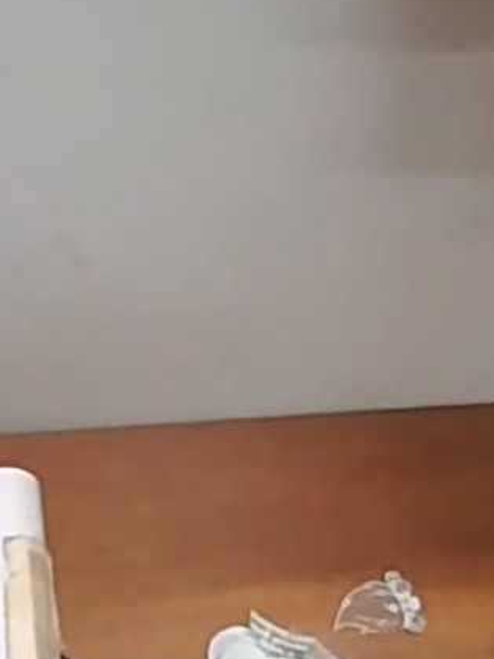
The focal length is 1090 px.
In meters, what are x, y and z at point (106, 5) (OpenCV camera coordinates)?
(-0.106, -0.241, 0.858)

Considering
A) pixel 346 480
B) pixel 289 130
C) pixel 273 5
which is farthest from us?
pixel 346 480

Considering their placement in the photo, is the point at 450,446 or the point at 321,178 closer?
the point at 321,178

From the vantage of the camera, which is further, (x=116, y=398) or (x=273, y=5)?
(x=116, y=398)

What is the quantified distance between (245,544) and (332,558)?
0.274 feet

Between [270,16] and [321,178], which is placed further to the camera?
[321,178]

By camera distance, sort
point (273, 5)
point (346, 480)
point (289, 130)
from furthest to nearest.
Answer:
point (346, 480) > point (289, 130) > point (273, 5)

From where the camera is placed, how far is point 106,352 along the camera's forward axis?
1083 millimetres

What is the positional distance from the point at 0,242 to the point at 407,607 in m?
0.494

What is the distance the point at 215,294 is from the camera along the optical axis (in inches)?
42.65

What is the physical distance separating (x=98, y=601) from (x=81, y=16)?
0.481m

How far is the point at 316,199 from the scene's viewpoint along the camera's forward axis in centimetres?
105.4

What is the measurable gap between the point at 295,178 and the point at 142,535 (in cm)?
35.9

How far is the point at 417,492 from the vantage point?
1096 millimetres

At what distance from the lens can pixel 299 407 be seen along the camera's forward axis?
118.1 centimetres

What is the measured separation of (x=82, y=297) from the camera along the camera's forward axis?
3.377 ft

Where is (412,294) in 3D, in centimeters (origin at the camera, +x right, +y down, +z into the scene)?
(17.1, -3.5, 114.6)

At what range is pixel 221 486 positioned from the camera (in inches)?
42.65

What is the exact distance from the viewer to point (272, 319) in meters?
1.121

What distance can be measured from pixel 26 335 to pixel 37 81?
252 millimetres

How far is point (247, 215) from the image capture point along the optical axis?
1.042 metres

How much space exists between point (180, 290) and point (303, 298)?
5.16 inches

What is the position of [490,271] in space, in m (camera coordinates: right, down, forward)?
(0.251, -0.058, 1.148)
